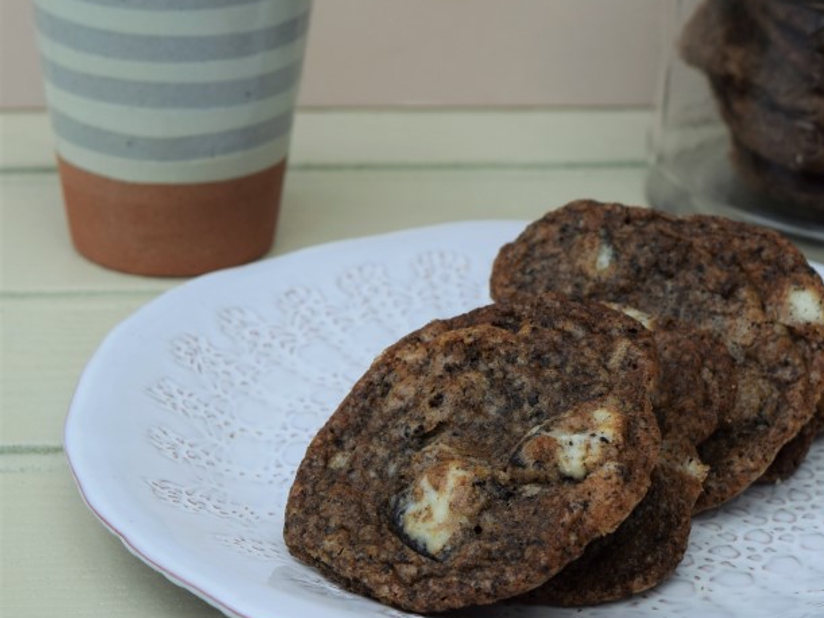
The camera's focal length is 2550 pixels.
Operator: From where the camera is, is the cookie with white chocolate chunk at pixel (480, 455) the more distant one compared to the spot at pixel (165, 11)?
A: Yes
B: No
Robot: B
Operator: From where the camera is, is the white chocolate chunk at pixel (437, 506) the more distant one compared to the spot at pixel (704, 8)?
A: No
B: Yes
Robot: A
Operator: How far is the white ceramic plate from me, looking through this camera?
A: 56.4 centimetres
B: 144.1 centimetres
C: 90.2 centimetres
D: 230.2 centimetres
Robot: A
